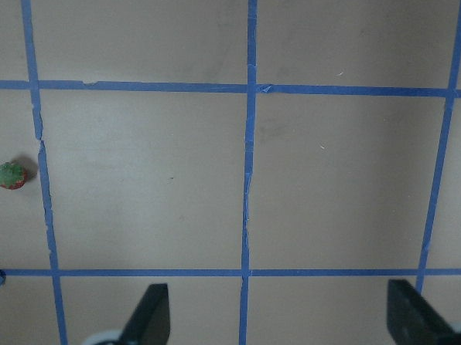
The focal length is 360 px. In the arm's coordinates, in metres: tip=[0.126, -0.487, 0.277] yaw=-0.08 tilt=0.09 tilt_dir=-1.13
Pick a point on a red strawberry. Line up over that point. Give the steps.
Red strawberry: pixel (12, 173)
Spot straight below the gripper: (249, 166)
Error right in the image ≈ -0.265 m
Error up in the image ≈ 0.006 m
Image right, in the arm's axes = (cos(yaw), sin(yaw)) = (cos(-0.08), sin(-0.08)) = (0.997, -0.080)
Image up, in the arm's axes = (-sin(yaw), cos(yaw)) = (0.080, 0.997)
Move = error right · image right + error up · image up = -0.265 · (0.997, -0.080) + 0.006 · (0.080, 0.997) = (-0.264, 0.027) m
New position = tip + move = (0.126, -0.487) + (-0.264, 0.027) = (-0.138, -0.460) m
Distance to move = √((-0.264)² + 0.027²) = 0.265 m
Lined up already (within 0.02 m)? 0.265 ≥ 0.02, so no
